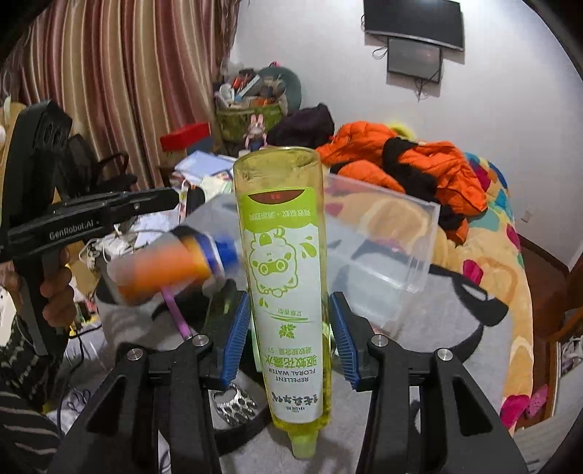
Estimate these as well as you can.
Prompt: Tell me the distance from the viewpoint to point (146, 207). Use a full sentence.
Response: The distance between the lens and point (146, 207) is 15 centimetres.

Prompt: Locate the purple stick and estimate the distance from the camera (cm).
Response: (177, 313), 23 centimetres

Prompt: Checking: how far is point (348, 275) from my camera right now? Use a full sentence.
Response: By my estimate, point (348, 275) is 19 centimetres from the camera.

